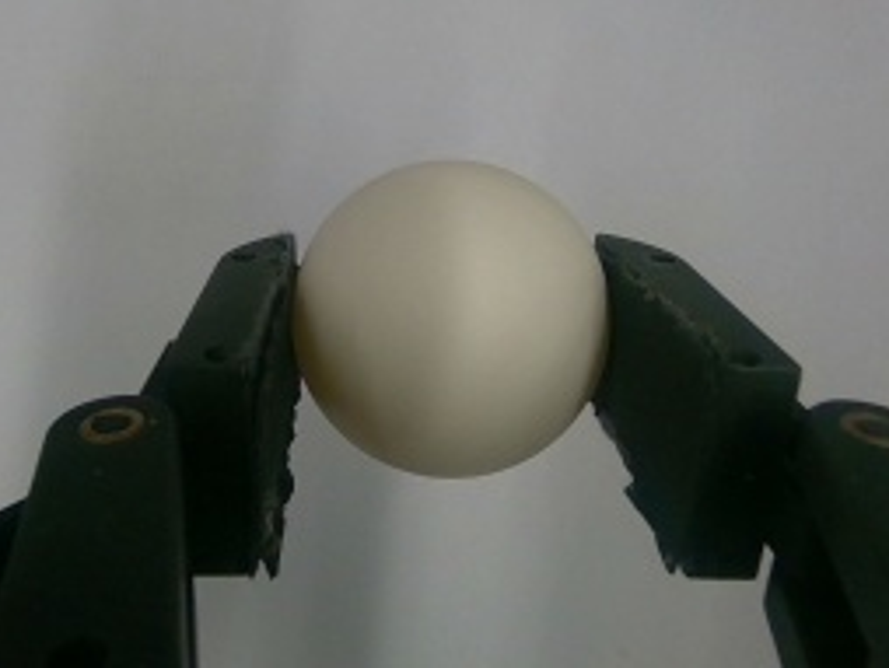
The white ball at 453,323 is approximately 3 centimetres in width.
